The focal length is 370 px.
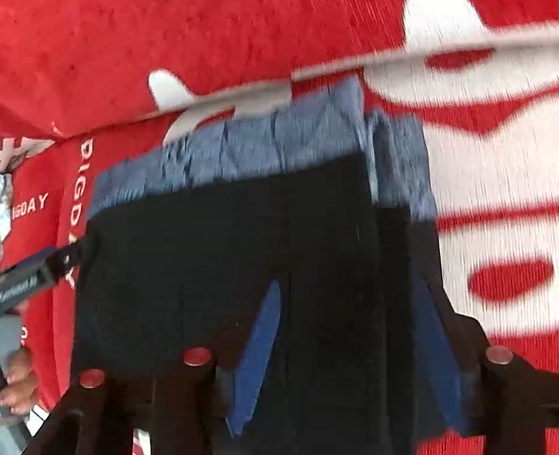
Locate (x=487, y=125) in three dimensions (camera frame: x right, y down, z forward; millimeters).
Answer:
(113, -55, 173)

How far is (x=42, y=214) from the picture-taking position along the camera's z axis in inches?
21.17

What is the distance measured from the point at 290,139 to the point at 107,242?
16.5 centimetres

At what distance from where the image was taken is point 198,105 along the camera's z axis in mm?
302

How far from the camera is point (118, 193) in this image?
0.249m

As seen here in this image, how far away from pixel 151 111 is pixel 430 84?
0.219m

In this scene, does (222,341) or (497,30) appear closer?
(222,341)

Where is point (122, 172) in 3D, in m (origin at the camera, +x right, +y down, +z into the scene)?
(-0.115, -0.037, 0.248)

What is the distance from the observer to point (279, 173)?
18.0 centimetres

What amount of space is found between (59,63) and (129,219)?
0.156 meters

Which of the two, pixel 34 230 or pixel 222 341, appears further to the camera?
pixel 34 230

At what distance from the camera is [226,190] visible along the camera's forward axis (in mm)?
196

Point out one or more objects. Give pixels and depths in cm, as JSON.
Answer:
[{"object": "black pants", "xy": [236, 252], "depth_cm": 19.1}, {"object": "blue patterned garment", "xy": [272, 145], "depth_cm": 18.0}]

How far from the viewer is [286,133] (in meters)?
0.175

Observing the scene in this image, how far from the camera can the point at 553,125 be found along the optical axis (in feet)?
0.499

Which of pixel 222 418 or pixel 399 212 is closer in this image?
pixel 222 418

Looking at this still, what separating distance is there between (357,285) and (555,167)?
0.122 m

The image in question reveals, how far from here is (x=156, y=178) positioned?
0.227 meters
